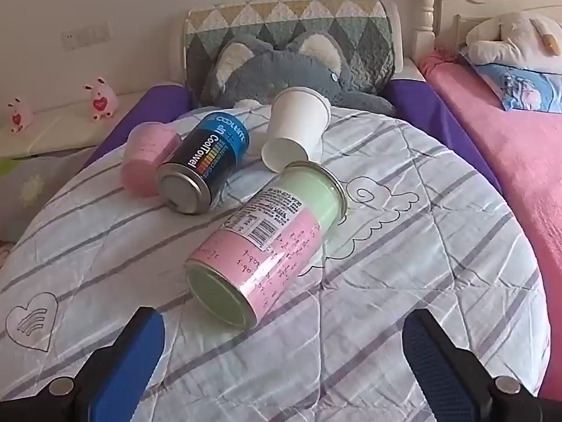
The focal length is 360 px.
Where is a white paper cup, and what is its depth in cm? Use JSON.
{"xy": [297, 128], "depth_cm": 37.3}
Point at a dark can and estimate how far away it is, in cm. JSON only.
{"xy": [202, 171], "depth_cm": 33.0}
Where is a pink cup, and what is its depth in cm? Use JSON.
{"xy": [144, 164], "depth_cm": 35.8}
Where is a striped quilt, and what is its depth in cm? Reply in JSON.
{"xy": [288, 403], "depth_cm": 20.6}
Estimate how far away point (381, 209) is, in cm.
33.8
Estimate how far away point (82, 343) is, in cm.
24.2
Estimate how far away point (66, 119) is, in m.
1.267
